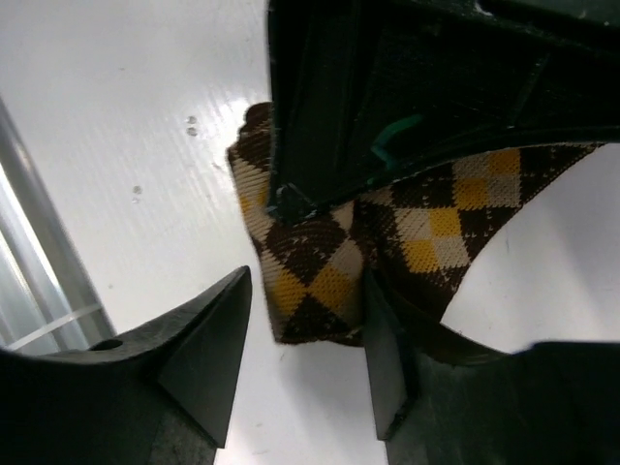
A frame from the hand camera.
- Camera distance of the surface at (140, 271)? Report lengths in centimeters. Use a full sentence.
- The surface at (140, 271) appears at a camera distance of 18.4 cm.
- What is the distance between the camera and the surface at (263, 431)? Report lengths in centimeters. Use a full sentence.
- The range from the camera to the surface at (263, 431) is 18.6 cm.
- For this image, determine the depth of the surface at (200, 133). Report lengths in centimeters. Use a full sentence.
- The surface at (200, 133) has a depth from the camera of 17.0 cm.
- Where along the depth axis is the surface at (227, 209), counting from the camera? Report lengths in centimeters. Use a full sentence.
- The surface at (227, 209) appears at a camera distance of 17.3 cm.
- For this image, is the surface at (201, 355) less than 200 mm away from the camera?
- Yep
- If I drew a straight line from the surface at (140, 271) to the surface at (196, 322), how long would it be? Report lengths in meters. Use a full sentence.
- The distance separating the surface at (140, 271) and the surface at (196, 322) is roughly 0.108 m.
